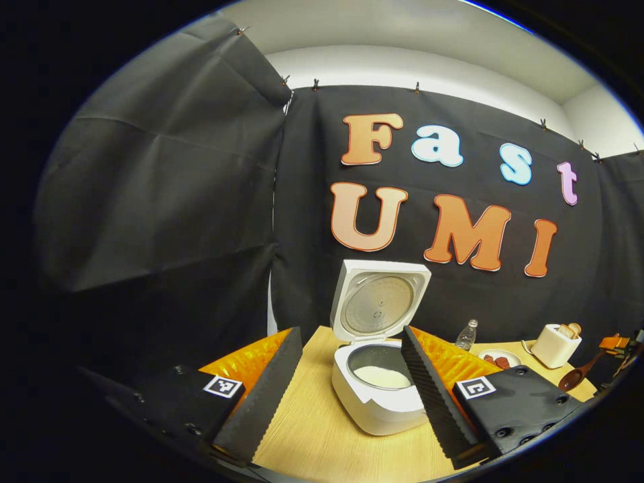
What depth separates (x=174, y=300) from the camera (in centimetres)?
49.7

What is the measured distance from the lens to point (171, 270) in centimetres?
48.9

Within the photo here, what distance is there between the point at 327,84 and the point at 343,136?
18.92 inches

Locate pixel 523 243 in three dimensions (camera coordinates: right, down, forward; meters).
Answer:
(0.870, 0.008, 0.627)

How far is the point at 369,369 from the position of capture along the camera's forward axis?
1.716 feet

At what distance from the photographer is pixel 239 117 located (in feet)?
2.175

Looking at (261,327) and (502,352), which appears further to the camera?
(261,327)

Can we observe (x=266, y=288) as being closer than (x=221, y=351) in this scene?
No

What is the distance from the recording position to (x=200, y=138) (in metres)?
0.518

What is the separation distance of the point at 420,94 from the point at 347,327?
4.060 feet

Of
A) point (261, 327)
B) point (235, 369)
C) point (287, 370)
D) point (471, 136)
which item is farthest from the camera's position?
point (261, 327)

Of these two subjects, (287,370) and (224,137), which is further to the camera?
(224,137)

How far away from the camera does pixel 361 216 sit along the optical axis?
3.028 ft

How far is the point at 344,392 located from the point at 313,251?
74.4 cm

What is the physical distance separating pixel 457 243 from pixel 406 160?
18.31 inches

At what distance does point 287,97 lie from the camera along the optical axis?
3.064ft

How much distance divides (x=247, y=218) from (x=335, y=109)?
2.559 ft

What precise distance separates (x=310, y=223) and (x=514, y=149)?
1.109m

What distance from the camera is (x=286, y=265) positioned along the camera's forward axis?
1060mm

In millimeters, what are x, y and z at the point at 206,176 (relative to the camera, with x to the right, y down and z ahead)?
(-374, -231, 589)

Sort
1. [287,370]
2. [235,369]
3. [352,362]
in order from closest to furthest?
[235,369], [287,370], [352,362]

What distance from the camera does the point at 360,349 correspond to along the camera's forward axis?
1.624 feet

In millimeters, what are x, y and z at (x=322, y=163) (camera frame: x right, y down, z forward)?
(-8, -449, 1024)
